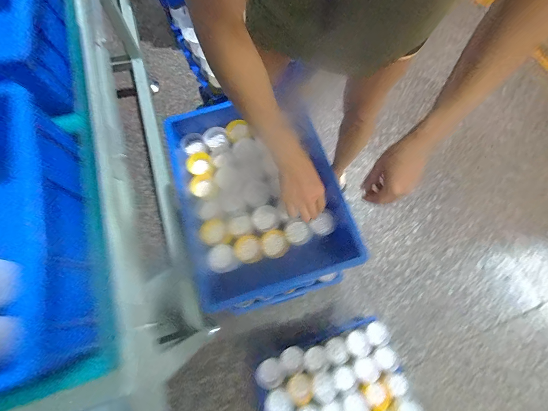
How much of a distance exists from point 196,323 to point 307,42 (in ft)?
2.389

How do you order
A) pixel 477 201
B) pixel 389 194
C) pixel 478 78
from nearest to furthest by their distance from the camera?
pixel 478 78 → pixel 389 194 → pixel 477 201

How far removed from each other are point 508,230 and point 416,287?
1.529ft

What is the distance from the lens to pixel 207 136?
688mm

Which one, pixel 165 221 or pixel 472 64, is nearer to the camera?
pixel 472 64

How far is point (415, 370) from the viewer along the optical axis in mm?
812

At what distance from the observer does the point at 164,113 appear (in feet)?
3.592

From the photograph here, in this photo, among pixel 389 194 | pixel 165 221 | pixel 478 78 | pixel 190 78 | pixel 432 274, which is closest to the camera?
pixel 478 78

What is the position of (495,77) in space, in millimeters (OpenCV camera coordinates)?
(265, -153, 303)

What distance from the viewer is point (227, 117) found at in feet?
2.232

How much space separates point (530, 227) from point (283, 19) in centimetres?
120.7

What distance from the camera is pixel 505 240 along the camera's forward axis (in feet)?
3.233

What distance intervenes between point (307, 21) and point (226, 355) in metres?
0.926

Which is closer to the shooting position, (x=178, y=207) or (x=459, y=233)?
(x=178, y=207)

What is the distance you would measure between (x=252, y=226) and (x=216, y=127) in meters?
0.291

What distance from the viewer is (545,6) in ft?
0.864

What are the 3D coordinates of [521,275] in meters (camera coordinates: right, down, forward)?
(0.917, 0.260, 0.939)

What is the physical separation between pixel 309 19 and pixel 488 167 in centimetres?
108.0

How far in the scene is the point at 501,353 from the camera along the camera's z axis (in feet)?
2.728

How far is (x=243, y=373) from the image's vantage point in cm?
78.6

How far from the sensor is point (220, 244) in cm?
60.3

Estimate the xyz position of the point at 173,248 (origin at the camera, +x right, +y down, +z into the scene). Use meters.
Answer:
(-0.303, 0.130, 0.761)

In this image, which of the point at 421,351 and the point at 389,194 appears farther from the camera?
the point at 421,351
